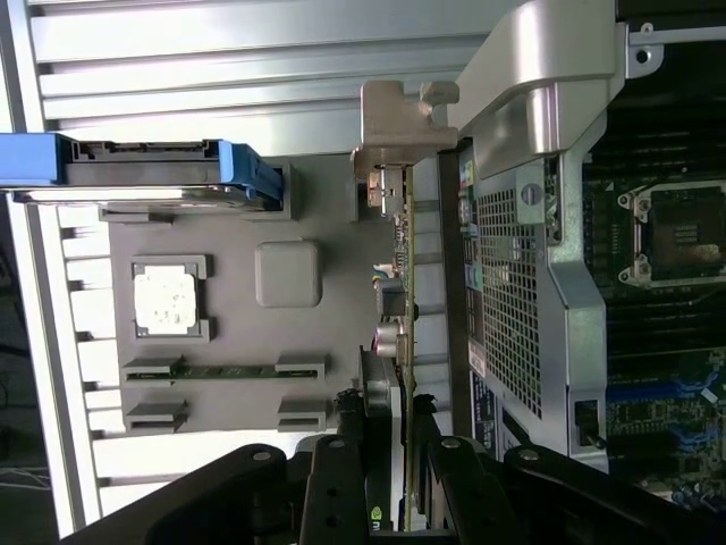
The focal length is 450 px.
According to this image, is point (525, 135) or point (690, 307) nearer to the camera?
point (525, 135)

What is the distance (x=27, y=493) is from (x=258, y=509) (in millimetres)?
1577

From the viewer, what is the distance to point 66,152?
0.180 metres

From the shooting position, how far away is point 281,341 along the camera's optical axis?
0.343 metres

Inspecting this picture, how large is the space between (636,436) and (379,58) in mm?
348

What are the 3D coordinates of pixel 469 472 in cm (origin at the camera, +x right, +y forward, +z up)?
(2.2, 9.0, -3.9)

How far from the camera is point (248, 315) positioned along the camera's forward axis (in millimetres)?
340

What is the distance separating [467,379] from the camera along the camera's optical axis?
33.6 centimetres

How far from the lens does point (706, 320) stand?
33.2cm

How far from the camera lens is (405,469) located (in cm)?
12.7

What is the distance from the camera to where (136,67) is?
0.326 m

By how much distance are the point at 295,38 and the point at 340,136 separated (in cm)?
7.8

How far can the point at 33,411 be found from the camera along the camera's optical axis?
1213mm

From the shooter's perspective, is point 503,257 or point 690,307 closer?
point 503,257

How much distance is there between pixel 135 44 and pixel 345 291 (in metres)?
0.238

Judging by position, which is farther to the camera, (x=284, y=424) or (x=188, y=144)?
(x=284, y=424)

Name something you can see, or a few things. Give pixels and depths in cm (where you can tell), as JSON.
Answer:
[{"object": "gpu", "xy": [398, 261]}, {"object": "grey fixture tray", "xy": [227, 328], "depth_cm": 34.0}]

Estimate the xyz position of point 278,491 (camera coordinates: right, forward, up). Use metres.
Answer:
(-0.018, 0.096, -0.046)
